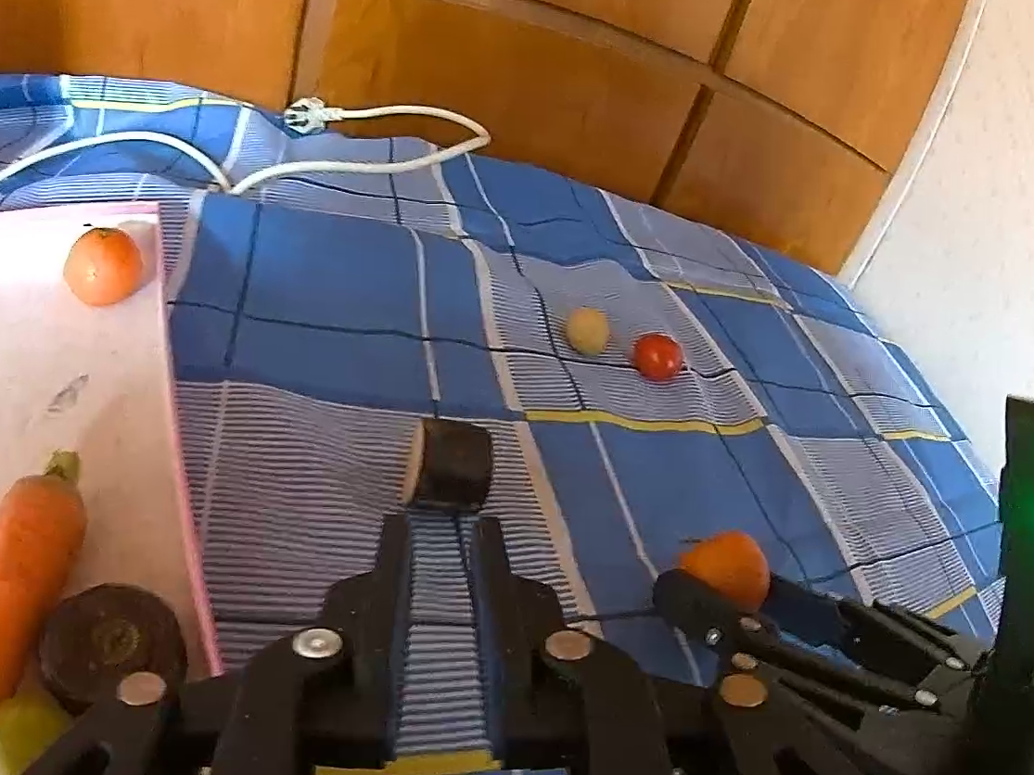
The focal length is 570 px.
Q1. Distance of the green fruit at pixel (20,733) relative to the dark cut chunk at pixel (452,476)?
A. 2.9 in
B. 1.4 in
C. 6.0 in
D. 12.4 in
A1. C

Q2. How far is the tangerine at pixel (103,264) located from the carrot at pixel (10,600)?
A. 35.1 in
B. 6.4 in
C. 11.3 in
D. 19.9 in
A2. B

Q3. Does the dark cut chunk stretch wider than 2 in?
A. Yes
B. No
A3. B

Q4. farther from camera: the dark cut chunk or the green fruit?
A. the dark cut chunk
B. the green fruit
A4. A

